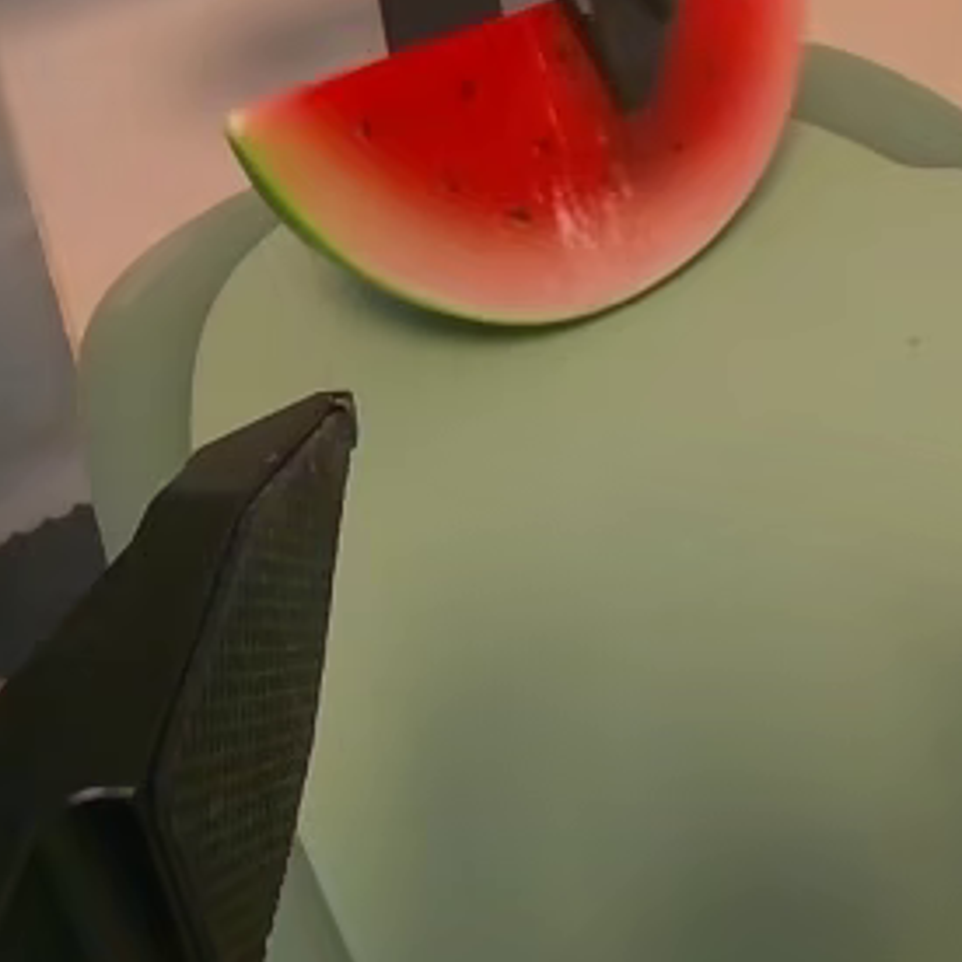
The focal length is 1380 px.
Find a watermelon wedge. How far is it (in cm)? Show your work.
Position in the image: (467, 169)
Endpoints: (511, 15), (615, 304)
Size in the image = √((615 - 511)² + (304 - 15)²) = 307 px
Real size ≈ 5.9 cm
Depth = focal length · real size / size in the image = 1380 · 5.9 / 307 = 26.5 cm
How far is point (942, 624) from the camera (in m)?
0.221
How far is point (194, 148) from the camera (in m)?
0.349
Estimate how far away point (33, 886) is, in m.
0.074
